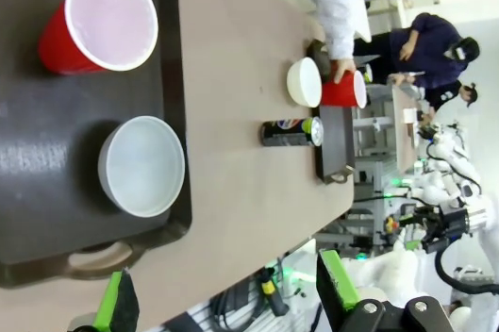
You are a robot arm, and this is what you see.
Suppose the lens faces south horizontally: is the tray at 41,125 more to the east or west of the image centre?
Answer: east
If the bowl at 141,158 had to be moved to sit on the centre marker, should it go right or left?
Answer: right
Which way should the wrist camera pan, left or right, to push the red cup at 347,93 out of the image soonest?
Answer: left
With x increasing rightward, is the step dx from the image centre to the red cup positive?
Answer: yes
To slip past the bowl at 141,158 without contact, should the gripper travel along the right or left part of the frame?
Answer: right
